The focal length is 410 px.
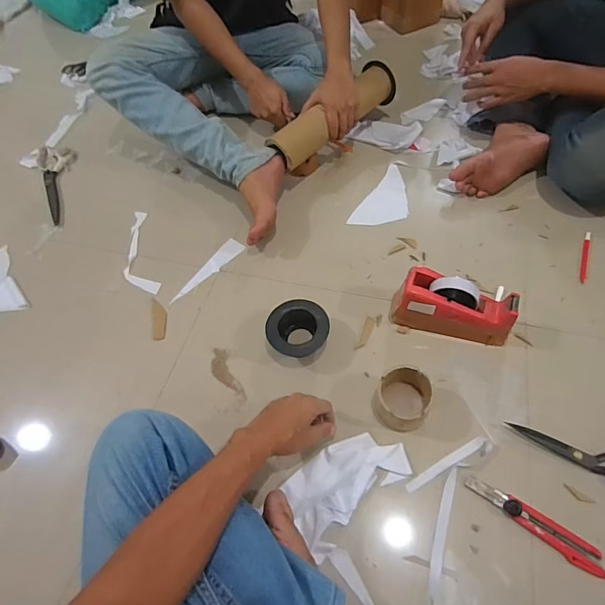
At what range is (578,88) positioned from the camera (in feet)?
2.652

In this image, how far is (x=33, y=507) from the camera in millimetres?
708

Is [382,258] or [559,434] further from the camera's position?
[382,258]

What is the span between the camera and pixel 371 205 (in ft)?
2.998

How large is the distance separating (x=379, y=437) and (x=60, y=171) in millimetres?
1019

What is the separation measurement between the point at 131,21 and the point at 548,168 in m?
1.637

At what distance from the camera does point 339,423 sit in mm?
670

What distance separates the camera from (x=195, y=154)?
0.921 meters

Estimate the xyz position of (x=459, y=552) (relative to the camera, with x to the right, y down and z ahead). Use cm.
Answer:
(21.7, 33.9, 56.7)

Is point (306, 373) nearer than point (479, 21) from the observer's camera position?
Yes

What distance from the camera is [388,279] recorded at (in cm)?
80.3

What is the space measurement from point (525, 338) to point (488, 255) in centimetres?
18.4

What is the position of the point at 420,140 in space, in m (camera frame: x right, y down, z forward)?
(0.304, -0.415, 1.016)

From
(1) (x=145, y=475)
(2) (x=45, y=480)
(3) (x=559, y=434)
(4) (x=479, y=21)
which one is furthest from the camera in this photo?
(4) (x=479, y=21)

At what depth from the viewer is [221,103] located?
112.7 cm

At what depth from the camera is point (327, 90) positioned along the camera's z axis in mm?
920

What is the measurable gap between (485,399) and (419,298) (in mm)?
196

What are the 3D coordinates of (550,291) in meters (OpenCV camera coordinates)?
(0.474, -0.023, 0.758)

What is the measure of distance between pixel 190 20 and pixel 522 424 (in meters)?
1.124

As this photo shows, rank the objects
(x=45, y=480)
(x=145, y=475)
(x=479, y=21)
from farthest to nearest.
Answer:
(x=479, y=21)
(x=45, y=480)
(x=145, y=475)

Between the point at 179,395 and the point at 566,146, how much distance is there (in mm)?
886

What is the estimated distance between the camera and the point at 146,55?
960 millimetres

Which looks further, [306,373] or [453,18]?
[453,18]
